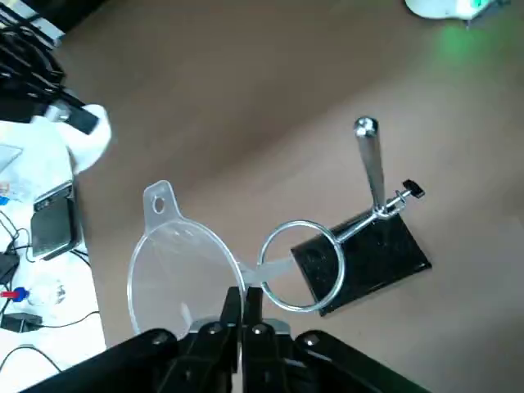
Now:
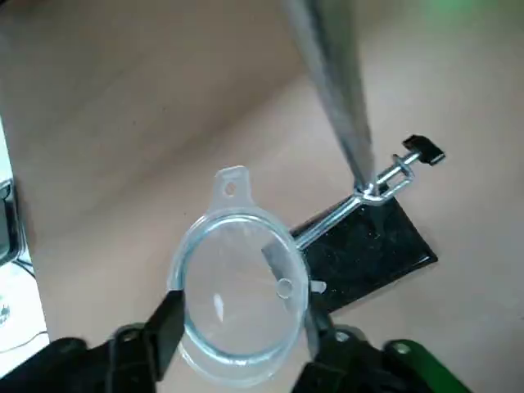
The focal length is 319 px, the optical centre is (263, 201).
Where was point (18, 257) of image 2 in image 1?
[75, 247]
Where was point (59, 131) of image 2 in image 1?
[115, 142]
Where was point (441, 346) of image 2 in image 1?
[432, 336]
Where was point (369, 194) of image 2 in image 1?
[381, 212]
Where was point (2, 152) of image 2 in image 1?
[64, 157]
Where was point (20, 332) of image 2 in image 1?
[75, 311]
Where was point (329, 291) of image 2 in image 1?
[344, 287]
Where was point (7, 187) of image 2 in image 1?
[69, 188]
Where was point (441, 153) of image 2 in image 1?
[422, 191]
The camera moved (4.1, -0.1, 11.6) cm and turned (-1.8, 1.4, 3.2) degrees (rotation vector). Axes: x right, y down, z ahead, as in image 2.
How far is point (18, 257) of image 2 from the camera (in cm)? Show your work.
Match in image 1: (75, 247)
Lens distortion: small
Corrected for the turn = (75, 247) rotated by (1.8, -1.4, -3.2) degrees = (68, 248)
Parallax in x = 68 - 18 = 50 px
Pixels from centre = 68 - 263 = -195 px
Depth = (focal length * move right - pixels from centre * move ahead) / parallax = (319 * 4.1 - (-195) * 11.6) / 50 = (1307.9 - (-2262)) / 50 = 3569.9 / 50 = 71.4 cm
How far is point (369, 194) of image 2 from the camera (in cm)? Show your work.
Match in image 1: (381, 212)
Lens distortion: small
Corrected for the turn = (381, 212) rotated by (1.8, -1.4, -3.2) degrees = (372, 196)
Parallax in x = 372 - 369 = 3 px, too small to triangulate
Estimated depth: about 14.9 cm
